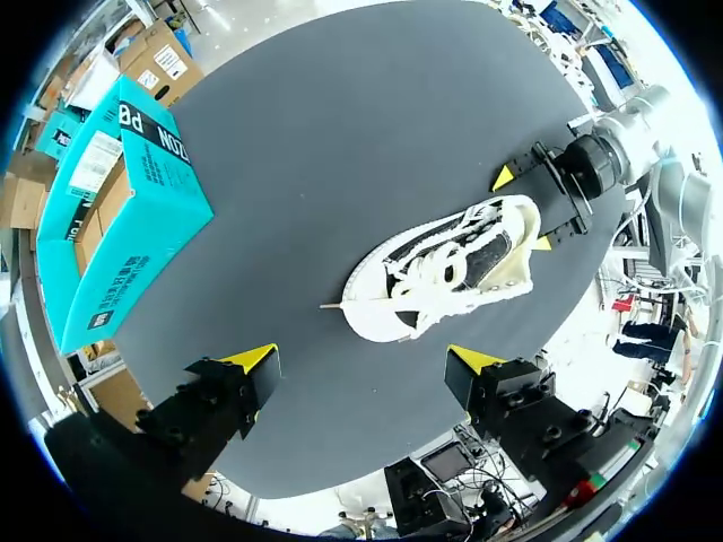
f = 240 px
**Depth to point 194,285, please.**
That's 25.6 cm.

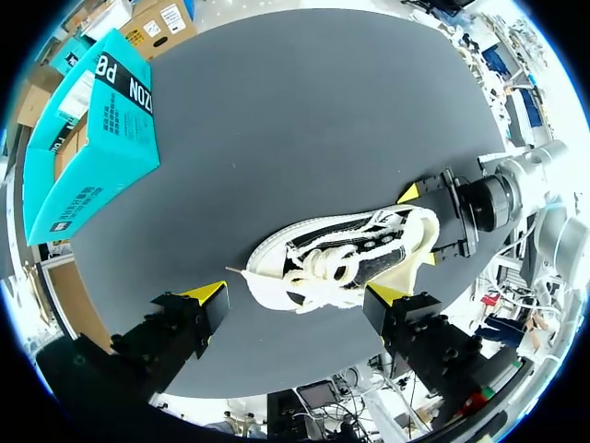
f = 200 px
**Depth to point 376,253, please.**
That's 16.7 cm.

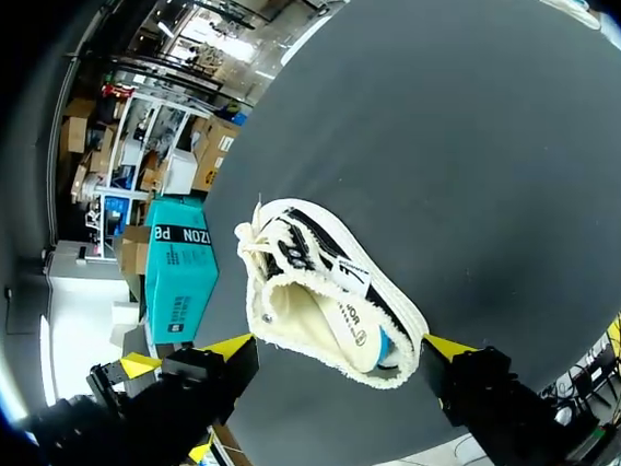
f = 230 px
**Depth to point 294,86, please.**
That's 39.8 cm.

